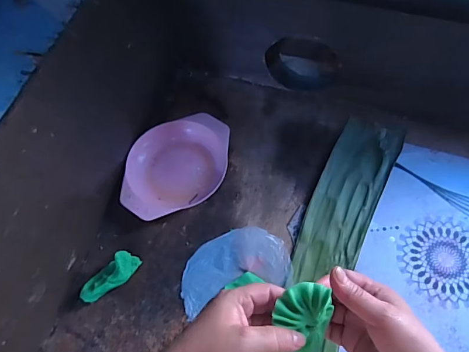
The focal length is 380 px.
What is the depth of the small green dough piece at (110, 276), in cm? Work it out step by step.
Edges: (85, 302), (133, 255)
Real size ≈ 9.0 cm
Size in the image = √((133 − 85)² + (302 − 255)²) = 67 px
Depth = focal length × real size ÷ size in the image = 380 × 9.0 ÷ 67 = 51.0 cm
